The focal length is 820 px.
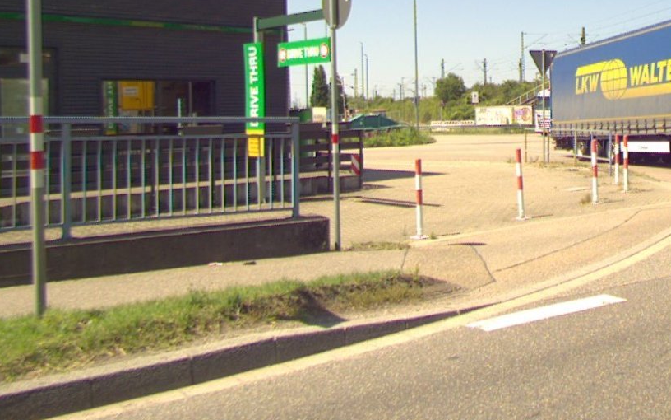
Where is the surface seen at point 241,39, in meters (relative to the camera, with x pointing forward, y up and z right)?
(18.78, 3.66, -2.06)

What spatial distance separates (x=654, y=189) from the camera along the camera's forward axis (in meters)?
14.7

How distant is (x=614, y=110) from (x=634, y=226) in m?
16.6

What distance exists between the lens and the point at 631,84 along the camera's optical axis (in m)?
23.9

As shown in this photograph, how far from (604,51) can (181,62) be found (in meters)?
14.5

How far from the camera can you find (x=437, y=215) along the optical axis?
42.3 feet

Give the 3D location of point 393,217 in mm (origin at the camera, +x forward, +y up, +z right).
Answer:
(12961, -122, 923)

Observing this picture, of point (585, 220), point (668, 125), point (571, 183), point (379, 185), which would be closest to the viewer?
point (585, 220)

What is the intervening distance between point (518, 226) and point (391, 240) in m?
1.78

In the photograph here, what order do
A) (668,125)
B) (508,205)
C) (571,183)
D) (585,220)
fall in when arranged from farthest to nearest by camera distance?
(668,125) → (571,183) → (508,205) → (585,220)

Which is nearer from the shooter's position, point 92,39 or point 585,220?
point 585,220

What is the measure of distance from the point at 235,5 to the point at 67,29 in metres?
3.61

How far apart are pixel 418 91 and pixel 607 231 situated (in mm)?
45721

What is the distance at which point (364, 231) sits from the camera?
38.5 ft

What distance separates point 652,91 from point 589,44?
4.98 meters

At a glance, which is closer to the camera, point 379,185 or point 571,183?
point 571,183

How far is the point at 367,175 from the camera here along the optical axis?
20769 mm

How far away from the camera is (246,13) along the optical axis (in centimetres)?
1878

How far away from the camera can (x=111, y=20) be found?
56.1 ft

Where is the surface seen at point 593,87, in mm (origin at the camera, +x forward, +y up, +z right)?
(26876, 3946, 8805)

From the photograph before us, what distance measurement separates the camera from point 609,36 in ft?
82.9

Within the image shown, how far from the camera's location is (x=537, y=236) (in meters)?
9.50

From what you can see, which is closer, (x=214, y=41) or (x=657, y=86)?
(x=214, y=41)
